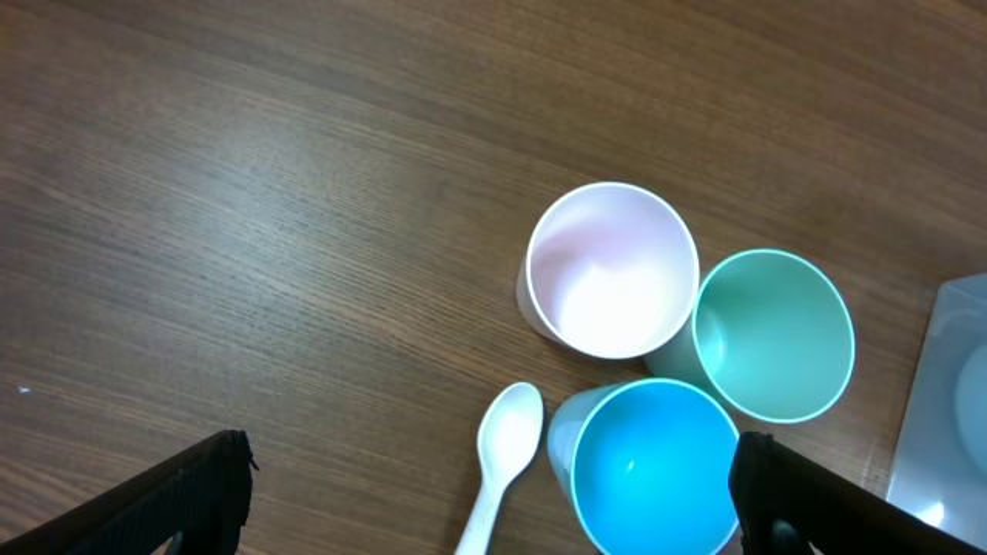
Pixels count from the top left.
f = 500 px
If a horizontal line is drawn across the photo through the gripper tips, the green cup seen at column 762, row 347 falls above it.
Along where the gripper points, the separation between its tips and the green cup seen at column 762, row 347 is 15.1 centimeters.
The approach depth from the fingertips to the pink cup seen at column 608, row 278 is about 18.9 centimeters.
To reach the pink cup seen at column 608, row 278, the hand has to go right.
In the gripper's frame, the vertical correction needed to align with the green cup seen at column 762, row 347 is 7.7 centimeters down.
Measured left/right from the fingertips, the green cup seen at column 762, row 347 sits 14.3 centimeters right.
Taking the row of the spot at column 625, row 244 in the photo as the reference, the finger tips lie below it.
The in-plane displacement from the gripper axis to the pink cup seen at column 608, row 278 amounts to 6.6 centimeters right and 5.4 centimeters down.
